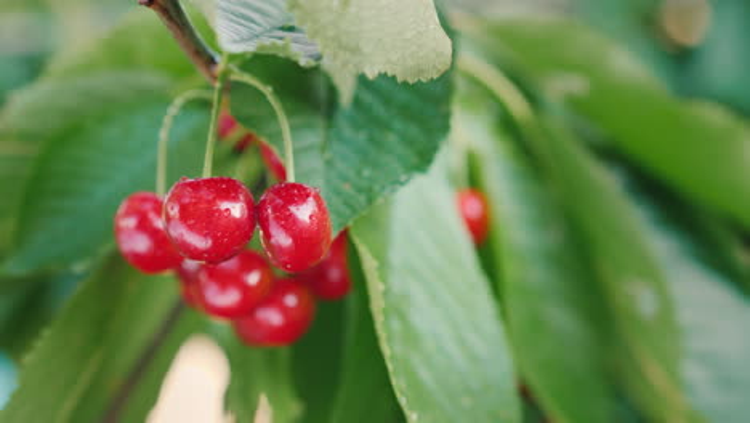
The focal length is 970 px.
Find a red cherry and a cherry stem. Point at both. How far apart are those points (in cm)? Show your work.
Red cherry: pixel (209, 218), depth ≈ 20.7 cm
Cherry stem: pixel (213, 119), depth ≈ 21.4 cm
Difference across the image ≈ 2.2 cm
Depth difference = 21.4 - 20.7 = 0.7 cm
Straight-line distance = √(difference across the image² + depth difference²) = √(2.2² + 0.7²) = 2.3 cm
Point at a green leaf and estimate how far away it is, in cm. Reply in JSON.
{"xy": [351, 132], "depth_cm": 24.4}
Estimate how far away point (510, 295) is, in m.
0.31
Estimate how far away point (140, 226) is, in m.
0.25
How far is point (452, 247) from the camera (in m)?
0.28
